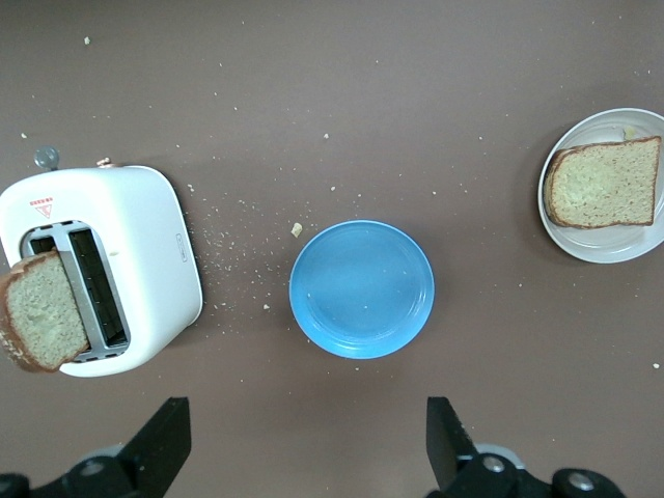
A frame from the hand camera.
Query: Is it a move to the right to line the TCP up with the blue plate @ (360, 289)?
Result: Yes
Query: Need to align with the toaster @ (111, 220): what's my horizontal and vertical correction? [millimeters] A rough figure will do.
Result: Left by 214 mm; up by 74 mm
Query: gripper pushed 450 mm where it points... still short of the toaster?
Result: No
